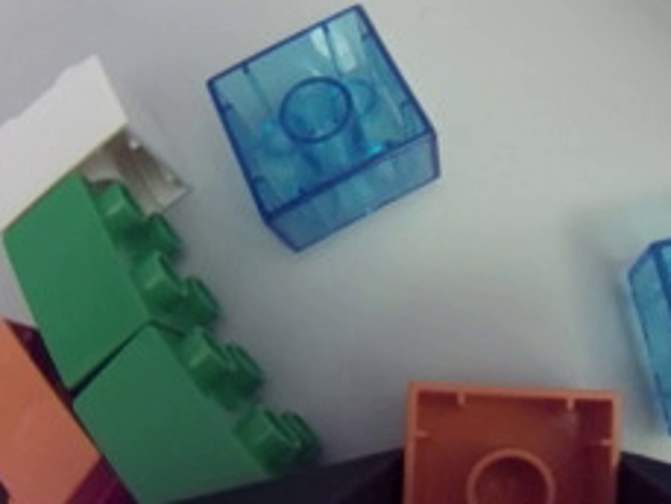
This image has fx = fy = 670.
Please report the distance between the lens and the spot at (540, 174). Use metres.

about 0.124 m

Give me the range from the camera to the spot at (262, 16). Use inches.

about 5.8 in

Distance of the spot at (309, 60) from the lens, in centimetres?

about 11.8 cm

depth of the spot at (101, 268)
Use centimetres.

about 10.3 cm

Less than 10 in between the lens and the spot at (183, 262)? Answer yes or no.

yes

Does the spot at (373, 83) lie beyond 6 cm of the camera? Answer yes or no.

yes

